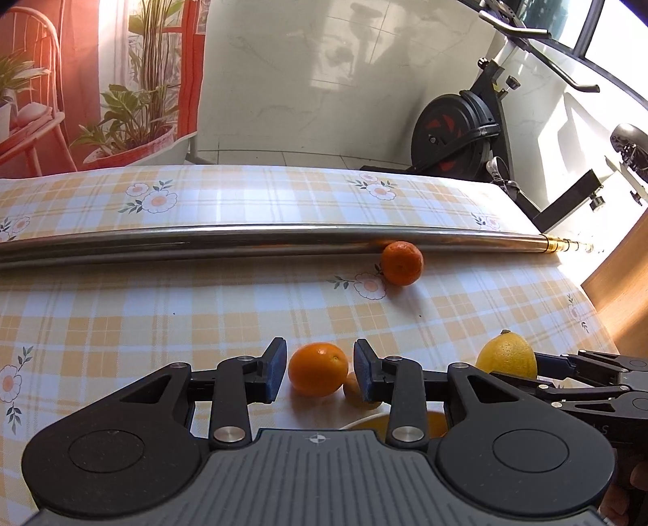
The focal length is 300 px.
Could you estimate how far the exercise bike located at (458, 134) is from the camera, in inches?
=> roughly 40.4 inches
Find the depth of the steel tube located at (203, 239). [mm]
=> roughly 230 millimeters
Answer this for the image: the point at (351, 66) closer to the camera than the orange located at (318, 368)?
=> no
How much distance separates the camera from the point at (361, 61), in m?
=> roughly 1.074 meters
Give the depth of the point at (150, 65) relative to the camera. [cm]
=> roughly 61.4 centimeters
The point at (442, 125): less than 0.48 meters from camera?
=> no
